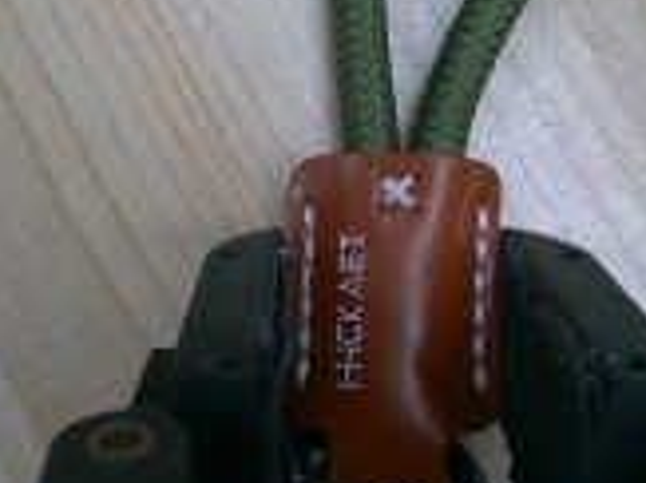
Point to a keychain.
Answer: 394,314
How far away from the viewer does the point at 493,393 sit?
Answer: ~8.5 cm
